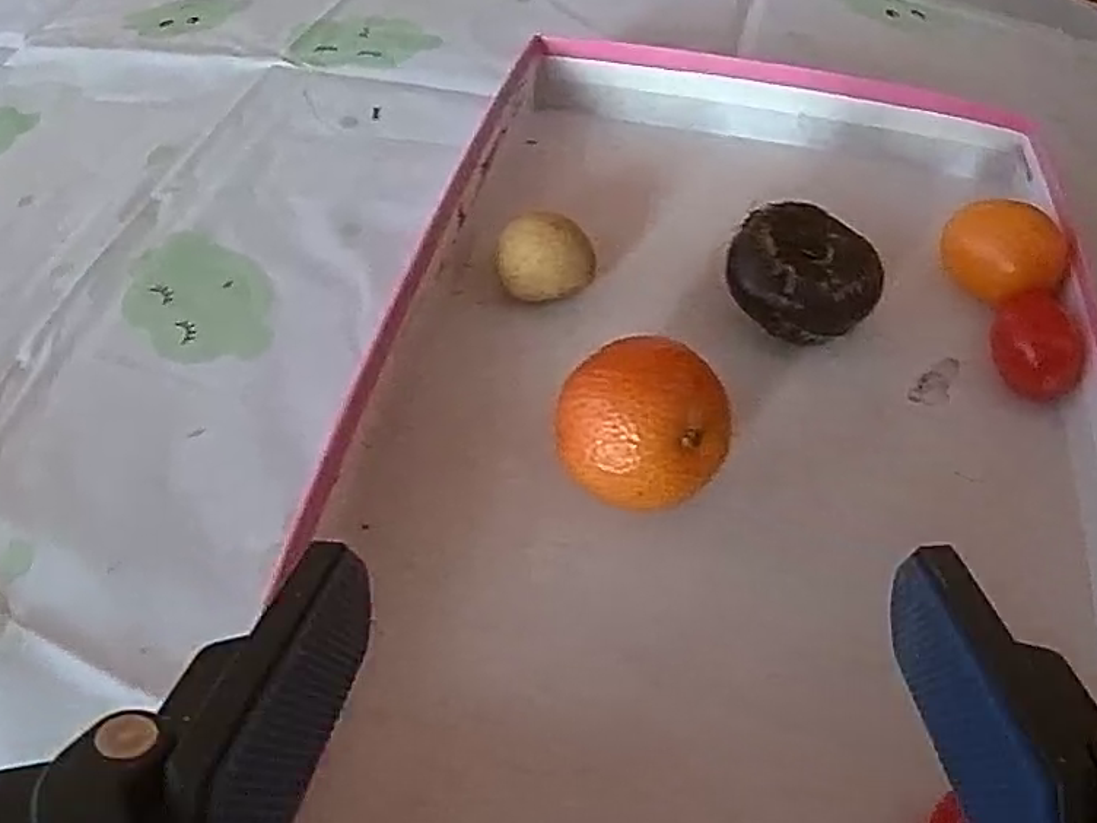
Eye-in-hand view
1. After mirroring the image top-to-bottom, which would appear higher, the orange at (638, 413) or the dark brown fruit at (800, 267)?
The orange.
2. If the frame stays fixed, which way must the picture move to put the dark brown fruit at (800, 267) in the centre, right or left?
Left.
